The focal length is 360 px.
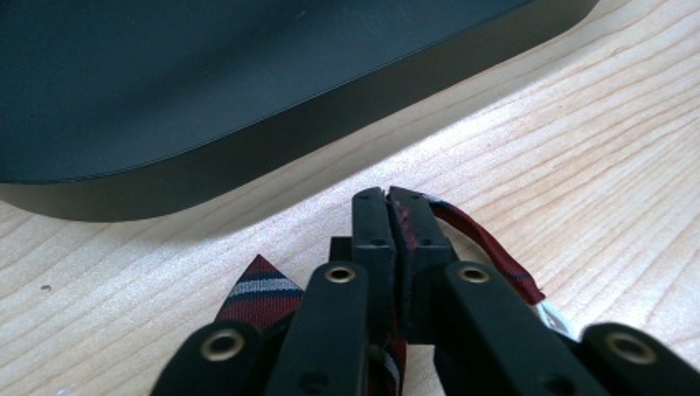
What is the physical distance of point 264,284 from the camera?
0.282 ft

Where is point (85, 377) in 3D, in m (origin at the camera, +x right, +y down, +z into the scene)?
(-0.072, 0.049, 0.097)

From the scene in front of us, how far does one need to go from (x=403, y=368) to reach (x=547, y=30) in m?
0.135

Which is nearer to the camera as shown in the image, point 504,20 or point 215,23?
point 504,20

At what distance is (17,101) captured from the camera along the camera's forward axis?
0.127m

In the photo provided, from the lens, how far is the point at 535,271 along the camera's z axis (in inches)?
4.35

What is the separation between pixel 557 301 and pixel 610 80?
0.093 m

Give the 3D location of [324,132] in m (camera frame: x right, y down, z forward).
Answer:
(-0.008, -0.021, 0.116)

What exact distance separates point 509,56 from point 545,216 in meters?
0.066

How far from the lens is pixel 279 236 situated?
0.369 ft

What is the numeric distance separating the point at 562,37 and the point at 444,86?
60mm

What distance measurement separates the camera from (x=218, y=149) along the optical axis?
9.5 cm

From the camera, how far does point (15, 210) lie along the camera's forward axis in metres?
0.114

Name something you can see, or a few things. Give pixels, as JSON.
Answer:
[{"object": "striped tie", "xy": [256, 291]}]

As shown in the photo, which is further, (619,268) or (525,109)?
(525,109)

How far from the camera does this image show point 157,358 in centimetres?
9.9

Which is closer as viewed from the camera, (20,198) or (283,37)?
(20,198)

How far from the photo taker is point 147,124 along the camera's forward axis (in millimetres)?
125
